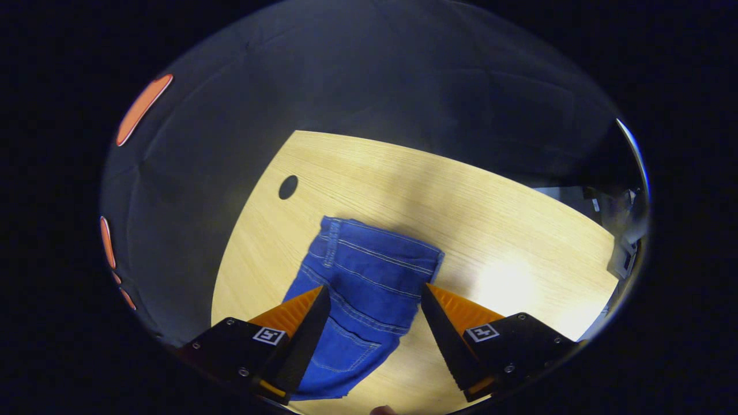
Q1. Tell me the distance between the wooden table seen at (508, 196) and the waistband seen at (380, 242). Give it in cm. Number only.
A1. 17.0

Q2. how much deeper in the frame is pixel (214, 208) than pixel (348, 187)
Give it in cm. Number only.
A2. 4.5

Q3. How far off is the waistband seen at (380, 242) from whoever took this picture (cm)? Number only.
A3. 19.0

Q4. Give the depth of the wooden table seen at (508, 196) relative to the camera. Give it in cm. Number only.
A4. 18.2

